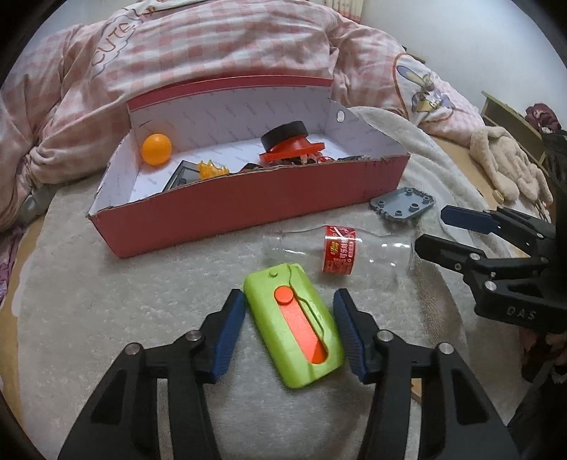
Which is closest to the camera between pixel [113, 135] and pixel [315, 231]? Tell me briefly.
Looks like pixel [315, 231].

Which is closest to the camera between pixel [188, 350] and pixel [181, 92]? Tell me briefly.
Looks like pixel [188, 350].

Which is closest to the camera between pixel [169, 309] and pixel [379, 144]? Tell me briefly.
Looks like pixel [169, 309].

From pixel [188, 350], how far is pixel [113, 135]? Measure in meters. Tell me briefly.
Around 0.273 m.

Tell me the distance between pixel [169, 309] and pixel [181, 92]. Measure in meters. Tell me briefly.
I get 0.231 m.

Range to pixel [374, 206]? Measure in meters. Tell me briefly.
The depth is 0.190 m.

